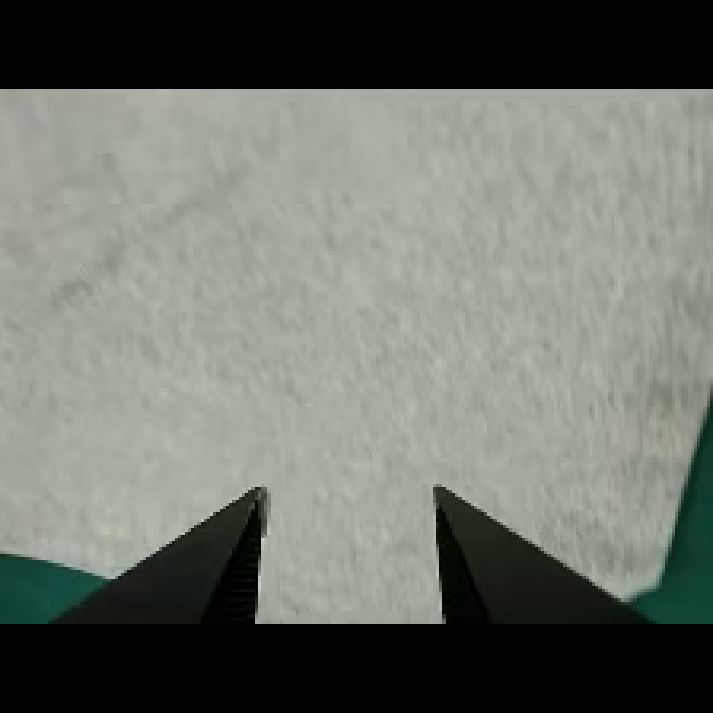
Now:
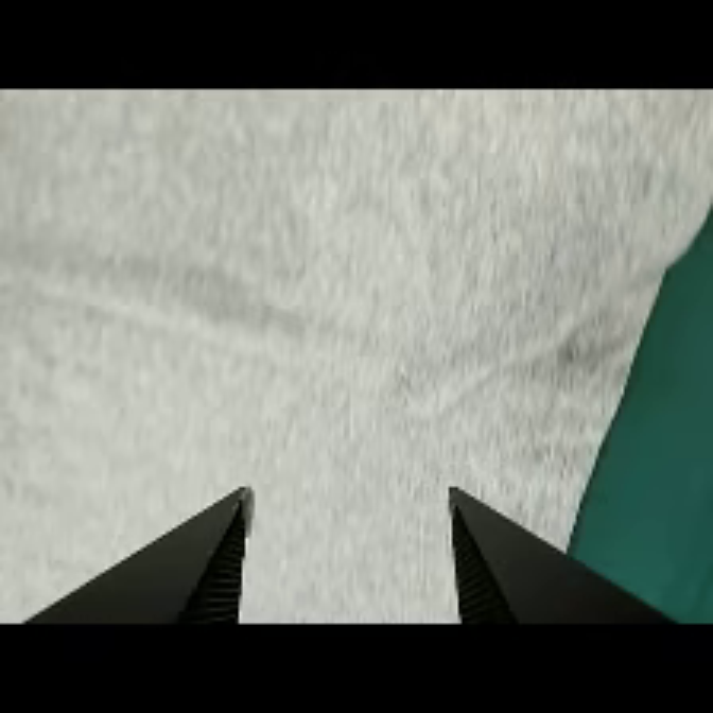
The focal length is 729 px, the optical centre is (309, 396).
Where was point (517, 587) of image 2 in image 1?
on the gripper
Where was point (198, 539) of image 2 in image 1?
on the gripper
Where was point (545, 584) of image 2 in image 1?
on the gripper
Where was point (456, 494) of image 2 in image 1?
on the gripper
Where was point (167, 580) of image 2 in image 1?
on the gripper
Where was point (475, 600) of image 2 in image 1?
on the gripper
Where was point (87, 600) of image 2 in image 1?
on the gripper
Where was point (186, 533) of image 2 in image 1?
on the gripper
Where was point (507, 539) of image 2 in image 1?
on the gripper
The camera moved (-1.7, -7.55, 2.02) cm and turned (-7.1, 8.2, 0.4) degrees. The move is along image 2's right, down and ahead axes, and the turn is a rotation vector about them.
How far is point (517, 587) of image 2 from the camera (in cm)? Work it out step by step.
Same point in image 1: it moves with the camera, so can't triangulate
Depth by eye ≈ 11.8 cm
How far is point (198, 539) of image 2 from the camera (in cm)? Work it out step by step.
Same point in image 1: it moves with the camera, so can't triangulate
Depth by eye ≈ 13.6 cm
